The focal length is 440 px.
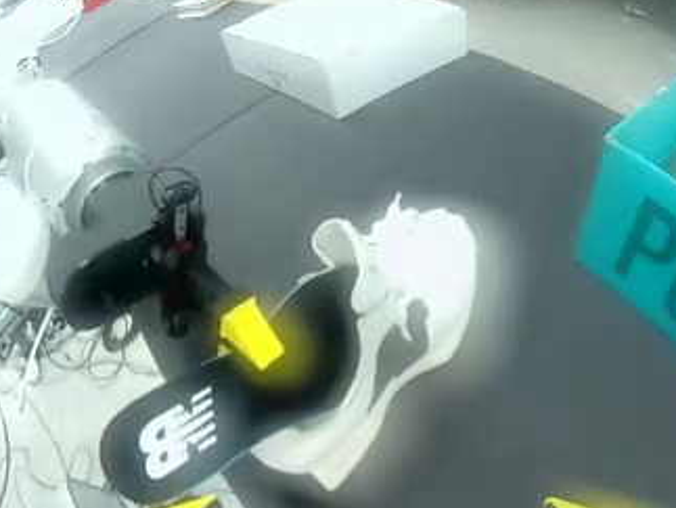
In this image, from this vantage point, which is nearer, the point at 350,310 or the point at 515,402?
the point at 350,310

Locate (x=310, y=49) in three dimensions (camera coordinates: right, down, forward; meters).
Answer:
(-0.048, -0.315, 0.624)

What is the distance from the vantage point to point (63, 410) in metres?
1.384

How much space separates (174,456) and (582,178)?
20.49 inches

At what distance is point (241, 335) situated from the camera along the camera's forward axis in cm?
25.9

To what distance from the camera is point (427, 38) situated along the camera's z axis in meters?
0.660

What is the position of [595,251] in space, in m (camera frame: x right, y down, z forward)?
(0.249, -0.012, 0.382)

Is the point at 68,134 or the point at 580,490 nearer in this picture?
the point at 580,490

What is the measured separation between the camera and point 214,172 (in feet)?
2.141

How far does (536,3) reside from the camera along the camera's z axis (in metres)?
2.756

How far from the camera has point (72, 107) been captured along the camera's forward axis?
0.337 m

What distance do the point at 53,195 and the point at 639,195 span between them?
46.8cm

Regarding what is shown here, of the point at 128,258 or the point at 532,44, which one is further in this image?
the point at 532,44

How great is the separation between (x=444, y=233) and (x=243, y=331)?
209mm

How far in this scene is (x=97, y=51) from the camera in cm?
156.7

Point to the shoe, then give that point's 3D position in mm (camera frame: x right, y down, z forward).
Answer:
[413,289], at (58, 27, 342)

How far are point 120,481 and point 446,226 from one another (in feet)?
1.083

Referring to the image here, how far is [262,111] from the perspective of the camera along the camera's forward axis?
0.732 m
